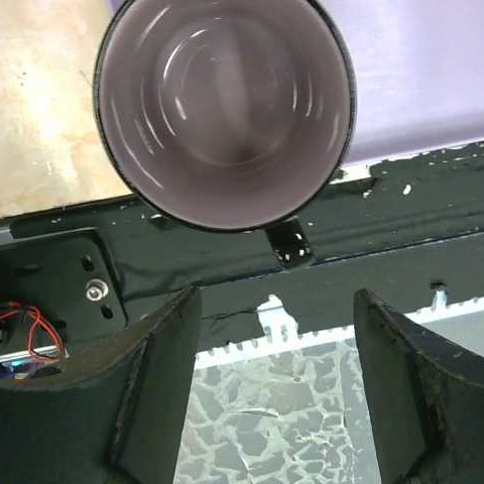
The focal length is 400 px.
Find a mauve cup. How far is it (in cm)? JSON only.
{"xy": [225, 103], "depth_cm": 20.9}
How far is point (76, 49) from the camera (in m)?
0.195
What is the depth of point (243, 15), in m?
0.193
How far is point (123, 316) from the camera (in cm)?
25.6
